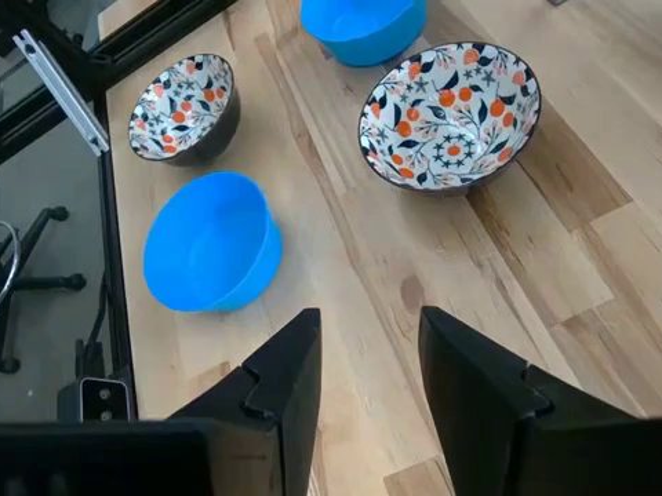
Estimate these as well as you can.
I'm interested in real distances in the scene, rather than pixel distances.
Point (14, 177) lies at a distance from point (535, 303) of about 2841 mm.
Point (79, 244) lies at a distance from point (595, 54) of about 2061 mm.
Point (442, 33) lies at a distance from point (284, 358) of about 403 mm.
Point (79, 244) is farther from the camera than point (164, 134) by 1471 mm.
